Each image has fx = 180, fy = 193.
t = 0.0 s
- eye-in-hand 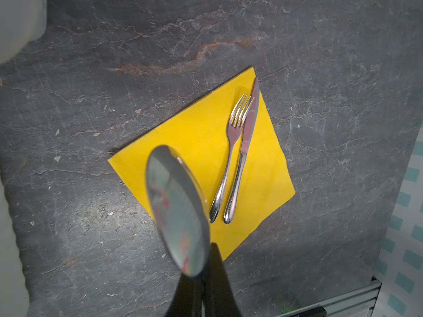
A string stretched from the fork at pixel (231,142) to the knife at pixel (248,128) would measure 3cm.
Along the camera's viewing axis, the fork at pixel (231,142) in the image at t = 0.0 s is 23cm out.
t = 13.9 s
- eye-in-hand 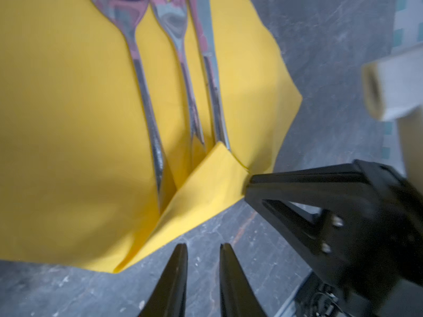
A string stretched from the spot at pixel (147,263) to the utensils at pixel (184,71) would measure 12cm.
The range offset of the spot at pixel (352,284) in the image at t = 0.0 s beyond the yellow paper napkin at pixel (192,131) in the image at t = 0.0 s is 23cm.
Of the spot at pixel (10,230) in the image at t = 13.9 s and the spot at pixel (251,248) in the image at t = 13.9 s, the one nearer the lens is the spot at pixel (10,230) in the image at t = 13.9 s.
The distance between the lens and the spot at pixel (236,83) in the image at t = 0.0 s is 22cm.
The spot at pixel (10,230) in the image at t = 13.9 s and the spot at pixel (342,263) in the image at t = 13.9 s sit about 18cm from each other.
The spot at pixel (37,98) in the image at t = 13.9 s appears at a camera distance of 7cm.
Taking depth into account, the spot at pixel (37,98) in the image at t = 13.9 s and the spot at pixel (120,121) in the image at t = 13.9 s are 4cm apart.
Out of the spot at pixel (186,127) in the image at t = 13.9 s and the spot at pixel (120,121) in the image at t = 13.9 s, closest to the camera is the spot at pixel (120,121) in the image at t = 13.9 s.
